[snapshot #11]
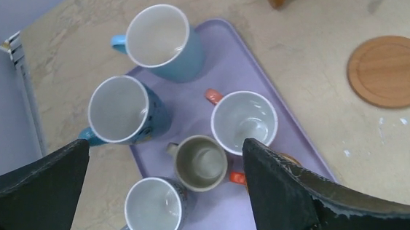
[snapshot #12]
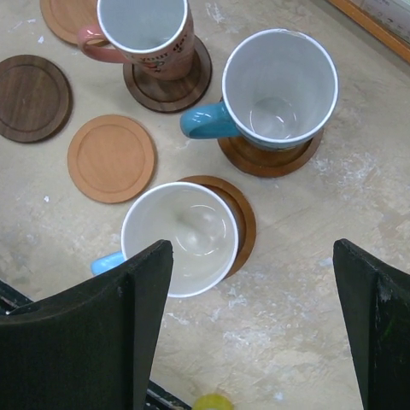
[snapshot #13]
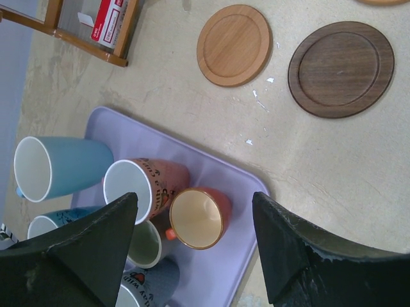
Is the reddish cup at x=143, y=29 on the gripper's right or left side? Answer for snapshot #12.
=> left
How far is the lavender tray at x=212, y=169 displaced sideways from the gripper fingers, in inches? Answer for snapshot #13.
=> 0.5 inches to the right
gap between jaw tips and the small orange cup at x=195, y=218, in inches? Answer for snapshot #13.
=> 6.1 inches
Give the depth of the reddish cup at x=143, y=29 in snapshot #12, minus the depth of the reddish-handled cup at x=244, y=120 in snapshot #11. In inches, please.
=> -2.7 inches
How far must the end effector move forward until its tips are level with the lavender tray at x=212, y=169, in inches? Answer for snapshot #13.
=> 4.4 inches
